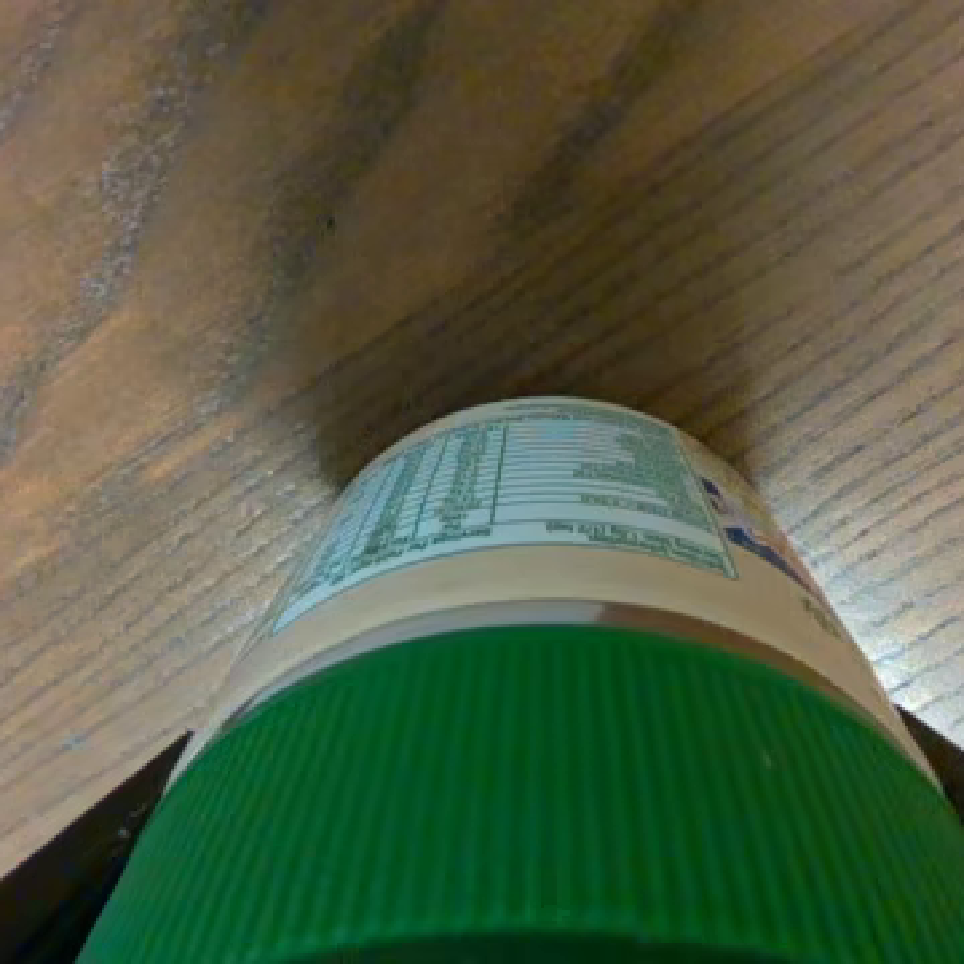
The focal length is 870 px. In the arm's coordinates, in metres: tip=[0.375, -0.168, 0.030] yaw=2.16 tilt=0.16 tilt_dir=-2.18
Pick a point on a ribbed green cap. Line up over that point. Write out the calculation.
Ribbed green cap: at (526, 791)
Where the gripper would land: (538, 633)
Offset right in the image ≈ 0.003 m
Offset up in the image ≈ 0.026 m, ignoring height (the point only appears below the landing spot because of the viewpoint)
Image right, in the arm's axes = (cos(yaw), sin(yaw)) = (cos(2.16), sin(2.16)) = (-0.556, 0.831)
Image up, in the arm's axes = (-sin(yaw), cos(yaw)) = (-0.831, -0.556)
Move = offset right × image right + offset up × image up = 0.003 × (-0.556, 0.831) + 0.026 × (-0.831, -0.556) = (-0.023, -0.012) m
Goal = tip + move = (0.375, -0.168) + (-0.023, -0.012) = (0.352, -0.180) m
Distance to move = √((-0.023)² + (-0.012)²) = 0.026 m
Lined up to begin with (within 0.02 m)? 0.026 ≥ 0.02, so no
